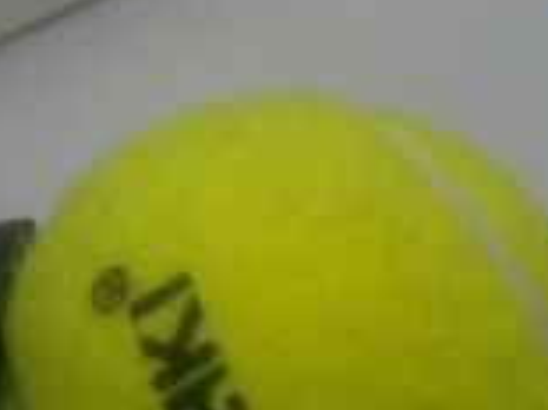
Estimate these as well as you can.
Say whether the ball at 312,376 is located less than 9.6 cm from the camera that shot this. Yes
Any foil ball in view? No
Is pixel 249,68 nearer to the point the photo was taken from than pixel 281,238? No
